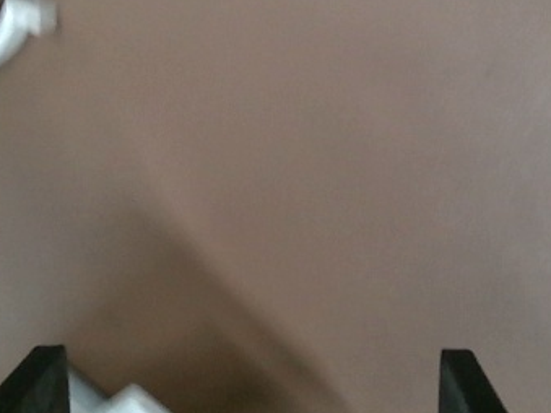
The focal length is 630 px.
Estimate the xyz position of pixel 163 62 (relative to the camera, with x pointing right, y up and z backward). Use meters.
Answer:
(-0.080, 0.103, -0.446)

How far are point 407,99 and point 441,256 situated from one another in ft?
0.416

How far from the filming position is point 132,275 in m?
0.544

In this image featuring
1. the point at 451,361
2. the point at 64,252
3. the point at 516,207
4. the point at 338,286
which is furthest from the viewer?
the point at 64,252

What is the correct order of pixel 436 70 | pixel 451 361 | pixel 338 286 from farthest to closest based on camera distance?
1. pixel 338 286
2. pixel 436 70
3. pixel 451 361

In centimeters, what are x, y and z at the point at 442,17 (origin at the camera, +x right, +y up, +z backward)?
(10.8, 12.2, -39.4)

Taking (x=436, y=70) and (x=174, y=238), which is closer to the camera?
(x=436, y=70)

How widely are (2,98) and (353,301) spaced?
0.318 meters

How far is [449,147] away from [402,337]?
171mm

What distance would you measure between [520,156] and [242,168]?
199 millimetres

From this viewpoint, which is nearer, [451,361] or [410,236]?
[451,361]

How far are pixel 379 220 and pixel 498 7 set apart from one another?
174 millimetres

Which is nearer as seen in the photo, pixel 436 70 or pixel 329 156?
pixel 436 70

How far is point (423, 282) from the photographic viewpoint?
1.613 ft

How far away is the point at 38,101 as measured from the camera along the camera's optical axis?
48.1 cm

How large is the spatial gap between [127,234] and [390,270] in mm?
215

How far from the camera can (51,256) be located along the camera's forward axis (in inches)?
21.70

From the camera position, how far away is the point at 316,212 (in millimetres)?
480

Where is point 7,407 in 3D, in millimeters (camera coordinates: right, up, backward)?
(-51, -38, -126)

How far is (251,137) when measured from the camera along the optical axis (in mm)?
461

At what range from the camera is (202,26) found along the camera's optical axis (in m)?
0.428

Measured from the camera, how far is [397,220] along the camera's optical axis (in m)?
0.470

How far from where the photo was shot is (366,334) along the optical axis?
1.726 ft
